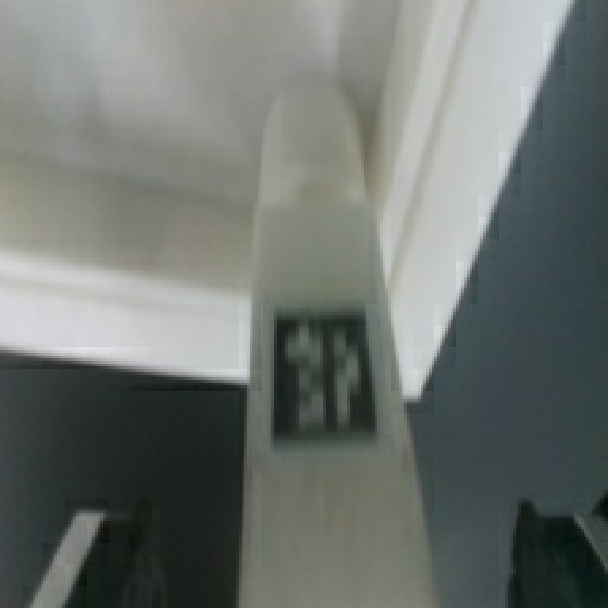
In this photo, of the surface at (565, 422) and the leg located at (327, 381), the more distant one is the surface at (565, 422).
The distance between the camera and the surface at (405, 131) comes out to 114 mm.
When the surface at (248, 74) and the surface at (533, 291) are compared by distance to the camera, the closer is the surface at (248, 74).
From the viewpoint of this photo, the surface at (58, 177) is 149 mm away.
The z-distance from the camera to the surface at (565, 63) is 138 mm.
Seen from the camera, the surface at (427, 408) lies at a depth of 220 mm.
